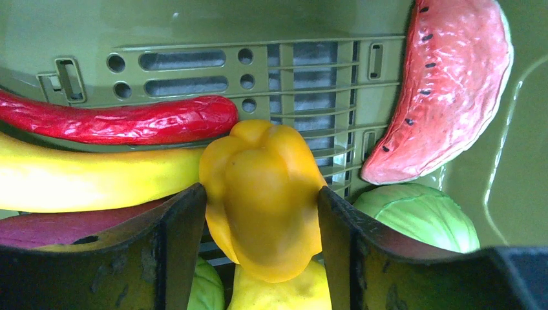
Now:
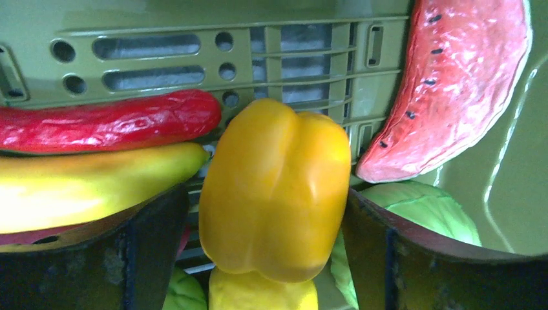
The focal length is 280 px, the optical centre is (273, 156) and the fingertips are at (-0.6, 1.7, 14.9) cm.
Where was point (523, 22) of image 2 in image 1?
[504, 40]
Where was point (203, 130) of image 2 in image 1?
[222, 128]
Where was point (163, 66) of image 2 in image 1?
[193, 76]
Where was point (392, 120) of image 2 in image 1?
[393, 126]
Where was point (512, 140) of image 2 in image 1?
[506, 145]
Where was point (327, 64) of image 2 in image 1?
[334, 76]
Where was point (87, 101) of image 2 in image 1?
[131, 103]
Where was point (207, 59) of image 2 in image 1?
[230, 70]
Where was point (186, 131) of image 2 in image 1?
[209, 129]
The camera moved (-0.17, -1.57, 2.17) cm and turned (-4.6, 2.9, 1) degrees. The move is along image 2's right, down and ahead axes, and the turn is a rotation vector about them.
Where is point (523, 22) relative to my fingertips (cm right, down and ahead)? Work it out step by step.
In image 1: (504, 40)
Lens distortion: small
Without the rotation = (504, 40) rotated by (4.6, -2.9, -1) degrees = (487, 14)
Parallax in x = 487 - 523 = -36 px
Pixels from centre = 487 - 273 = 214 px
Depth = (focal length * move right - pixels from centre * move ahead) / parallax = (280 * (-0.17) - 214 * 2.17) / (-36) = (-47.6 - 464.38) / (-36) = -511.98 / (-36) = 14.2 cm
Right of the camera ~ 12.9 cm
Down from the camera ~ -6.9 cm
Offset = (right, down, depth) - fingertips = (12.9, -6.9, 14.2) - (-0.6, 1.7, 14.9) = (13.5, -8.6, -0.7) cm
Between the fingers? no
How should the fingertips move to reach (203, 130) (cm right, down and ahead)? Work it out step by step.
In image 1: (222, 128)
Lens distortion: small
Without the rotation = (222, 128) rotated by (4.6, -2.9, -1) degrees = (206, 106)
Parallax in y = 106 - 130 = -24 px
Pixels from centre = 106 - 156 = -50 px
Depth = (focal length * move down - pixels from centre * move ahead) / parallax = (280 * (-1.57) - (-50) * 2.17) / (-24) = (-439.6 - (-108.5)) / (-24) = -331.1 / (-24) = 13.8 cm
Right of the camera = (x - centre x) * depth / focal length = (203 - 273) * 13.8 / 280 = -3.5 cm
Down from the camera = (y - centre y) * depth / focal length = (130 - 156) * 13.8 / 280 = -1.3 cm
Offset = (right, down, depth) - fingertips = (-3.5, -1.3, 13.8) - (-0.6, 1.7, 14.9) = (-2.9, -3.0, -1.1) cm
Between the fingers? no
